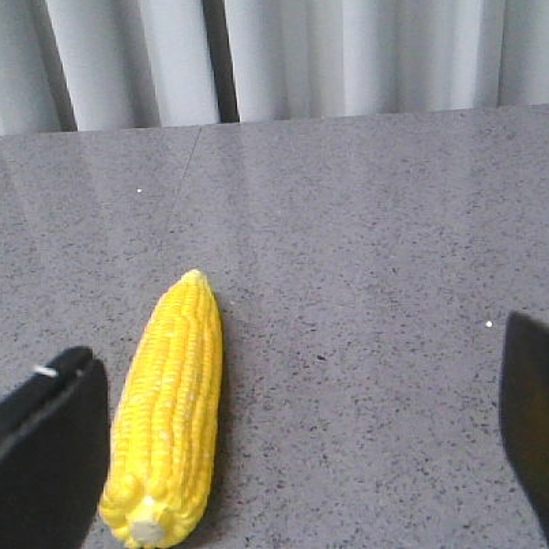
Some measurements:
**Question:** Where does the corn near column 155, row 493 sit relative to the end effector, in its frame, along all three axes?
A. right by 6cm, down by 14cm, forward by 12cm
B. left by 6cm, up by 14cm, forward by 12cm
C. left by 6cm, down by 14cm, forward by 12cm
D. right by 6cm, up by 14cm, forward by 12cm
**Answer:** C

